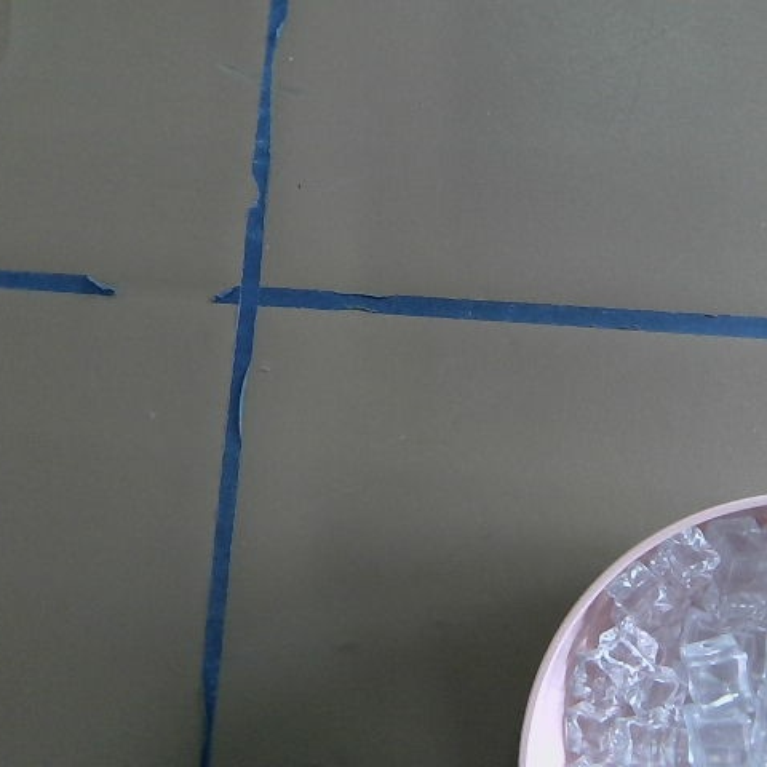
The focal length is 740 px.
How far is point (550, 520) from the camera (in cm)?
35.8
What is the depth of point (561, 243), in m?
0.36
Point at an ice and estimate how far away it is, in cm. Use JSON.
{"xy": [713, 662], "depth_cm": 29.5}
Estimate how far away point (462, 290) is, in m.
0.37
